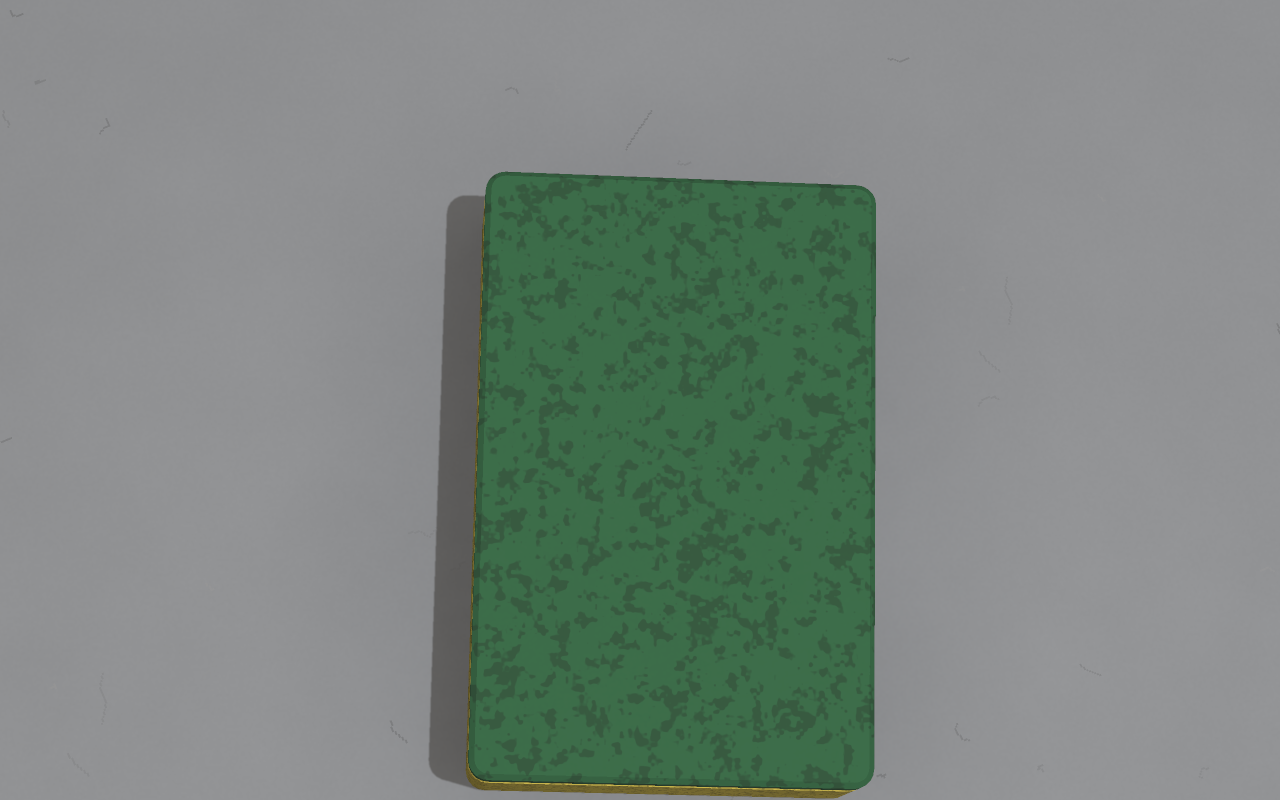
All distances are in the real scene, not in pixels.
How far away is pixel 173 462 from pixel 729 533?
0.344ft

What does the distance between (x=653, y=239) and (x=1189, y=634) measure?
4.93 inches

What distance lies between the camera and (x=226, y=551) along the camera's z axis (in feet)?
1.739

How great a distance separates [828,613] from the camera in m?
0.505

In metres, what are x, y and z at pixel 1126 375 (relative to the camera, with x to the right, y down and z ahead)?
(0.092, -0.005, 0.549)

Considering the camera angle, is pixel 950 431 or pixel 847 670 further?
pixel 950 431

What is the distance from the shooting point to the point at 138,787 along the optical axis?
0.521 meters

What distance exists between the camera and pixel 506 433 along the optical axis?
50.7 centimetres

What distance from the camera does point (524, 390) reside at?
1.669ft

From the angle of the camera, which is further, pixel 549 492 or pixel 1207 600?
pixel 1207 600

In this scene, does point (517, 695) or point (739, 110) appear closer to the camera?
point (517, 695)

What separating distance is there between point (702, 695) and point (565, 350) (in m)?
0.065

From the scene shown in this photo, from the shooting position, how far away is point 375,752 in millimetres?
525

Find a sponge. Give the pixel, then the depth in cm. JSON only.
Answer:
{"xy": [674, 488], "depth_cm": 50.7}

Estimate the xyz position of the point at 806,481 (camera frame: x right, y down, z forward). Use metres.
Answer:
(0.029, 0.014, 0.509)

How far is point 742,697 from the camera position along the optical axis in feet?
1.644

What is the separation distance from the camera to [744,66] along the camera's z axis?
555 millimetres

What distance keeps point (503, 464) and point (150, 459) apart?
7.1 centimetres
